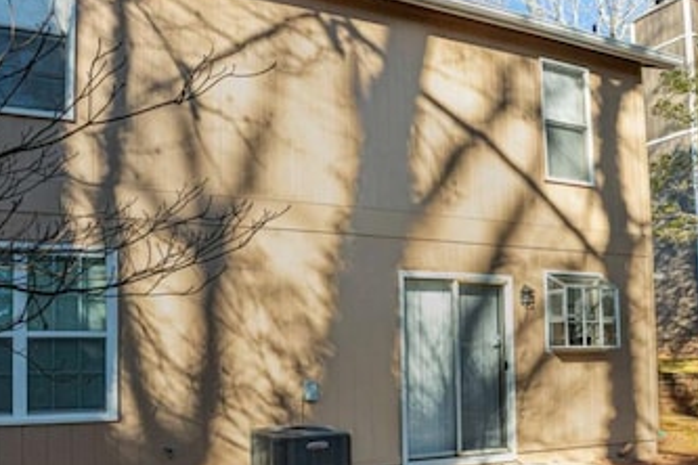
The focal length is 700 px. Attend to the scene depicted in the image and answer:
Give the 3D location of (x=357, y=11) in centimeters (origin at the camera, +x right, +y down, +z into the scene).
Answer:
(6, -214, 720)

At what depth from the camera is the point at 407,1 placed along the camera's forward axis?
7.35 metres

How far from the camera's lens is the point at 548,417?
7653 millimetres

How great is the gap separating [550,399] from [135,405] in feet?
15.0

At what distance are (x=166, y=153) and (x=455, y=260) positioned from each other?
3140 millimetres

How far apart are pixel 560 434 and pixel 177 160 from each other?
5073 mm

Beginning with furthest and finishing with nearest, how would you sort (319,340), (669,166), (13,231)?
(669,166)
(319,340)
(13,231)

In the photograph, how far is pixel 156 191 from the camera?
5.80 metres

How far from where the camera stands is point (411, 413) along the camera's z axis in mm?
6835

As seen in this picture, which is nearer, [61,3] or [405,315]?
[61,3]

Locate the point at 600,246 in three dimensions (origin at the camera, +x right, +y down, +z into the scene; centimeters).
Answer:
(292, 19, 849)

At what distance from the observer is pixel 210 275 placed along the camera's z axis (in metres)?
5.89

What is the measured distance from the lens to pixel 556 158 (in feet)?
27.6

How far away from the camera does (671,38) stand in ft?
50.1

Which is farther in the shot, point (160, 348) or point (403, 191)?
point (403, 191)

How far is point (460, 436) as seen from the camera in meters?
7.09

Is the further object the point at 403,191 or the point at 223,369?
the point at 403,191

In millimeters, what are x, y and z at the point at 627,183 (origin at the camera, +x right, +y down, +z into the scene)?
(3347, -554, 8913)

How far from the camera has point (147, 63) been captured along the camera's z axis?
599cm

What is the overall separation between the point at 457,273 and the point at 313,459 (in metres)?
2.91

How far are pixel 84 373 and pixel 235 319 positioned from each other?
134cm

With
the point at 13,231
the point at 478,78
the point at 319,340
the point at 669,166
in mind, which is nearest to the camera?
the point at 13,231

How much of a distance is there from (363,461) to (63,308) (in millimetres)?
3046
